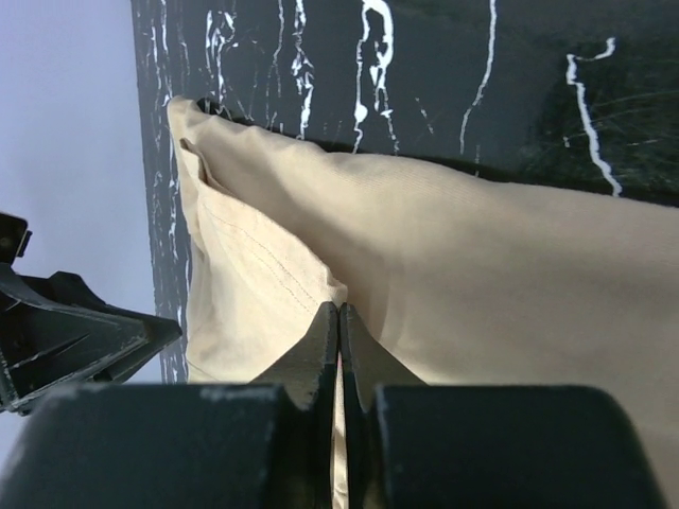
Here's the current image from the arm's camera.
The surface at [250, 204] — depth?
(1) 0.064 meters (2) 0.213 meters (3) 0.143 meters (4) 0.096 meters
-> (2) 0.213 meters
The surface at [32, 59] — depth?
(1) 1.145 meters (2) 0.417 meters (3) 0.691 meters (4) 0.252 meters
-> (2) 0.417 meters
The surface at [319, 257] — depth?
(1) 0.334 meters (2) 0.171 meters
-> (2) 0.171 meters
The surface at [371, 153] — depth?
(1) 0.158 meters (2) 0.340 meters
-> (1) 0.158 meters
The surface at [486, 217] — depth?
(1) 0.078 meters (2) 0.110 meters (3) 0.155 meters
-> (2) 0.110 meters
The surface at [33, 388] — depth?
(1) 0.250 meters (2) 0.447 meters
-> (1) 0.250 meters
